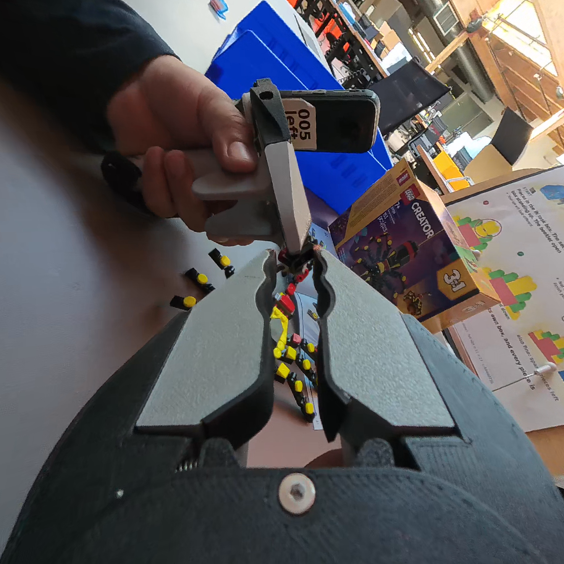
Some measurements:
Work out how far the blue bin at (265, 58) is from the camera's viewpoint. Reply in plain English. The camera is 34.6 centimeters from the blue bin at (265, 58).
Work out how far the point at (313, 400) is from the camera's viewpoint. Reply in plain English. The camera is 26.1 centimeters from the point at (313, 400).
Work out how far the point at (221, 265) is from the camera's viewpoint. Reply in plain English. The camera is 23.6 centimeters from the point at (221, 265).
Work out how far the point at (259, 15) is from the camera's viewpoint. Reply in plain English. The camera is 47.5 centimeters from the point at (259, 15).
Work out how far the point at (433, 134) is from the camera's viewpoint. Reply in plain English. The camera is 475.2 centimeters from the point at (433, 134).
